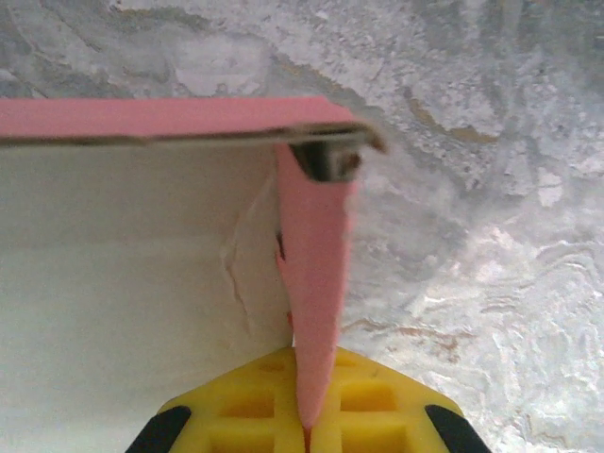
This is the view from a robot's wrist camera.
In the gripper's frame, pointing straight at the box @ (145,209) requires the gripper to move up.
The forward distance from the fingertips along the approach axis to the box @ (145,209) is 2 centimeters.
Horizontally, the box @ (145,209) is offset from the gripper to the left.
